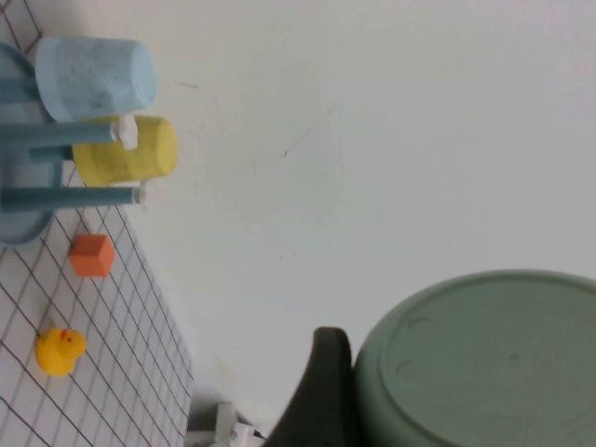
The estimated distance from the orange block at pixel (91, 254) to the yellow duck at pixel (60, 350) is 12 centimetres.
The Euclidean distance from the cup stand at pixel (14, 228) to the spot at (28, 403) measures 17 centimetres.
Taking depth into account, the spot at (253, 26) and the spot at (7, 137) are 28 centimetres apart.
Of the spot at (264, 163) and the yellow duck at pixel (60, 350), the more distant from the viewpoint is the spot at (264, 163).
Along the camera's viewing axis, the spot at (7, 137) is 53 centimetres out.
From the viewpoint of this photo, the orange block at pixel (91, 254) is 64 centimetres away.
